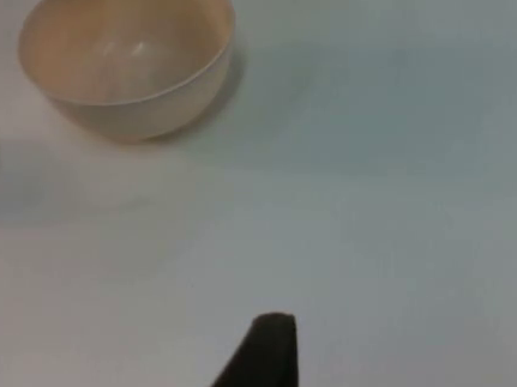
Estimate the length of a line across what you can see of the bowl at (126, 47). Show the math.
Actual span ≈ 13.9 cm
Edge pixels: (18, 52), (230, 52)
Apparent span = 230 − 18 = 212 px
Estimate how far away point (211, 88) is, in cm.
49.1
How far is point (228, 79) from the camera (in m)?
0.56
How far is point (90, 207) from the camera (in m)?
0.49
